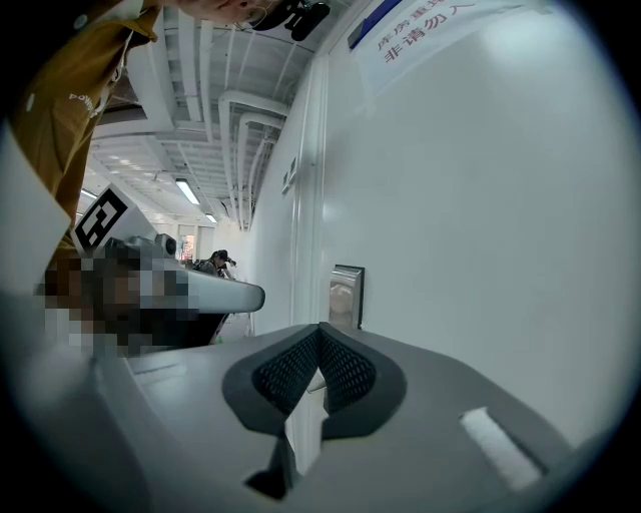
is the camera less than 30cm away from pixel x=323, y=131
no
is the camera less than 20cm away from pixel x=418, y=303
yes
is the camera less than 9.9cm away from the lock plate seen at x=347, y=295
no
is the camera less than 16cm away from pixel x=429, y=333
yes
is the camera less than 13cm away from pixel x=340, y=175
no
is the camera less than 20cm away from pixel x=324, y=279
no
